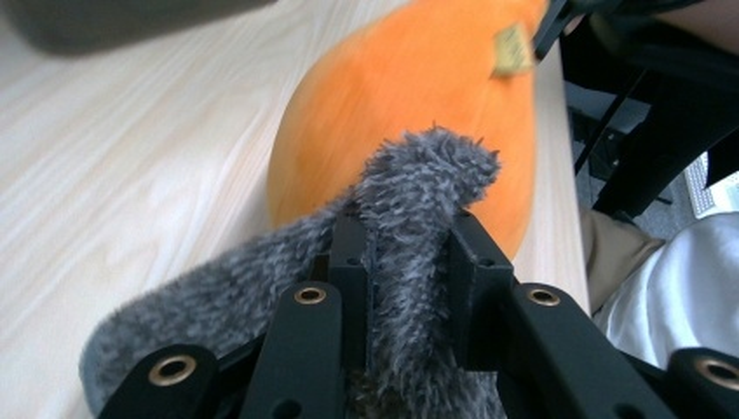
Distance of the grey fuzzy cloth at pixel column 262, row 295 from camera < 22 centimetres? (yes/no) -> Yes
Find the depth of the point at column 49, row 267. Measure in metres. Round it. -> 0.17 metres
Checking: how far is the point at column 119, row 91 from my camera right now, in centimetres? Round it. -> 24 centimetres
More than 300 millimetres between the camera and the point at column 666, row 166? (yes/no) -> Yes
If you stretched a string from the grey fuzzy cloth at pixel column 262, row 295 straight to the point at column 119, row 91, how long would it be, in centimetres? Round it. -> 22 centimetres
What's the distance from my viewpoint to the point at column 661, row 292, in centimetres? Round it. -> 31 centimetres
